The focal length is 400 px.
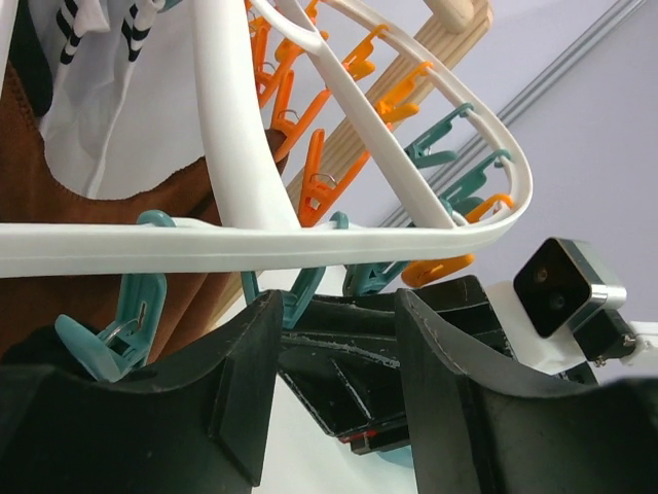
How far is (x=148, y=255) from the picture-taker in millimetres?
105

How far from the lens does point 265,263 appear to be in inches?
4.72

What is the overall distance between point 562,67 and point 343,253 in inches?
36.99

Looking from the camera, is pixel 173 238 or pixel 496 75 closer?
pixel 173 238

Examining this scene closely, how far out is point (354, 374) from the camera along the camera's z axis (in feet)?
0.600

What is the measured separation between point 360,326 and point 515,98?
886 millimetres

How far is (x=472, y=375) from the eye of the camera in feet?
0.239

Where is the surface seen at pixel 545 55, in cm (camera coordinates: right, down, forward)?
(43.6, -39.7, 82.0)

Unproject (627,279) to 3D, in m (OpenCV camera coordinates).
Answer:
(0.571, 0.062, 0.772)

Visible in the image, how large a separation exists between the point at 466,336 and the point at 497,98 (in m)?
0.904

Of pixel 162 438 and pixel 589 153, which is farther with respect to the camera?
pixel 589 153

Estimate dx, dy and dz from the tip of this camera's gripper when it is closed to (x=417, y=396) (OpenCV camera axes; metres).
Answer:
(0.021, 0.020, -0.044)

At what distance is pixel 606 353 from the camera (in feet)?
0.598

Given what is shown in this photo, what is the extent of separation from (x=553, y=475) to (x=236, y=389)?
0.063m

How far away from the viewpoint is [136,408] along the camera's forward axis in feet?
0.154

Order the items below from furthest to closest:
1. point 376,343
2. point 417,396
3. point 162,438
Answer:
point 376,343, point 417,396, point 162,438

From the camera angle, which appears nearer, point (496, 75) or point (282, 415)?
point (282, 415)

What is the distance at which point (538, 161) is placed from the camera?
87.9 centimetres

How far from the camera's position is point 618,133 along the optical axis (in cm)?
79.1

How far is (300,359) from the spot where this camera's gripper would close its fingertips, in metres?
0.042

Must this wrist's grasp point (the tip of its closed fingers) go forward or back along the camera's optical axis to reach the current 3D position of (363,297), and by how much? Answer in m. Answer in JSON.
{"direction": "forward", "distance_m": 0.050}

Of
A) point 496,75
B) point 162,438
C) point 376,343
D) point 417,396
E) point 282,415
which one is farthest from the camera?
point 496,75

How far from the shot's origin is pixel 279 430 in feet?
2.072

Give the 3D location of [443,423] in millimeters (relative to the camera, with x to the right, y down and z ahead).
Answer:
(22, 35, 79)

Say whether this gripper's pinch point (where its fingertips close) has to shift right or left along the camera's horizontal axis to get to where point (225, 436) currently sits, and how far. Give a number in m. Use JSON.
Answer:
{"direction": "left", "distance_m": 0.023}

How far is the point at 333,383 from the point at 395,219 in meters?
0.928

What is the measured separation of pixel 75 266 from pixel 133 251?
13 millimetres
